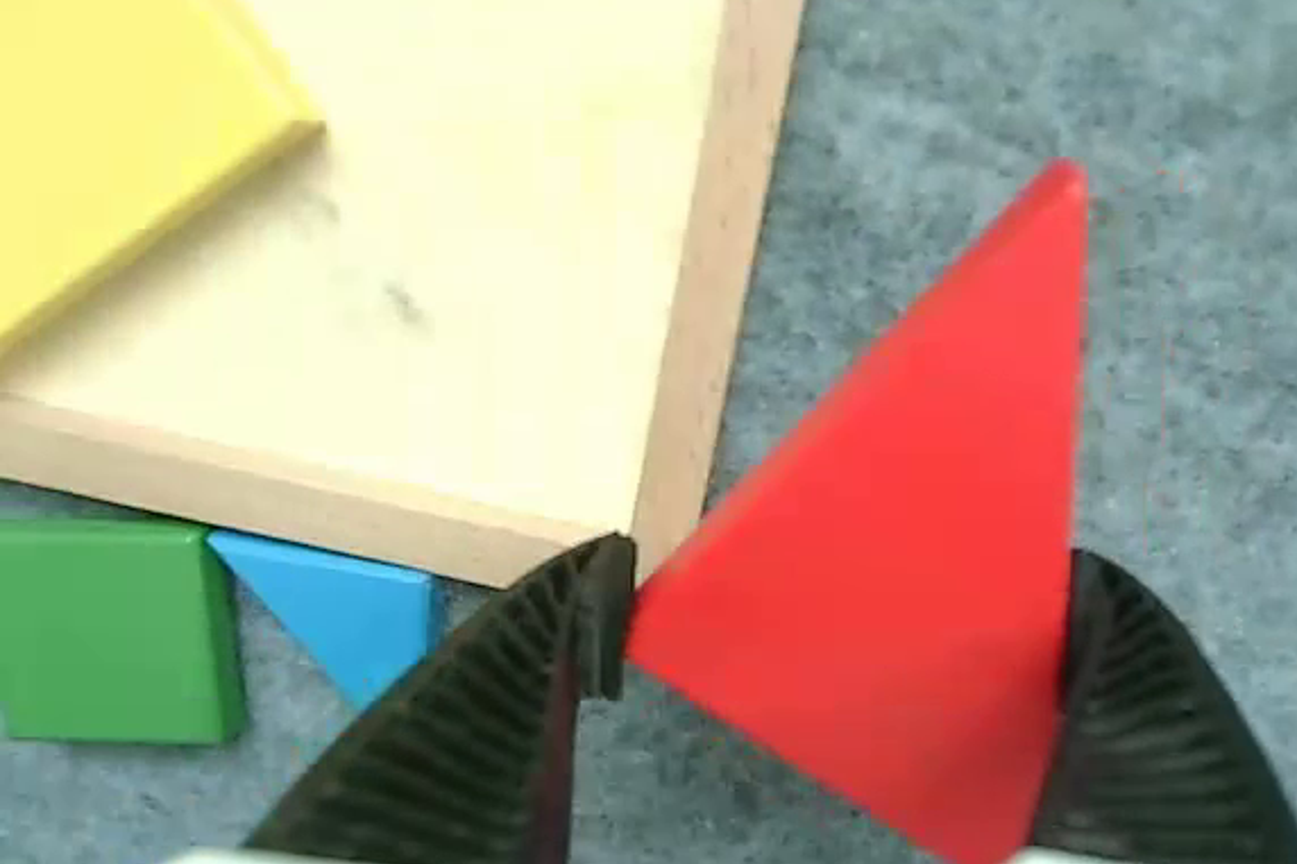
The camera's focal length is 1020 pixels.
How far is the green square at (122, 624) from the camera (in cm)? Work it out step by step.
True span: about 3.5 cm
Endpoints: (122, 522), (122, 740)
Span in pixels = 740 - 522 = 218 px
Depth = focal length * true span / span in pixels = 1020 * 3.5 / 218 = 16.4 cm
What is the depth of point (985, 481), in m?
0.107
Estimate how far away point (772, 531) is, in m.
0.113
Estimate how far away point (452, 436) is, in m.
0.154
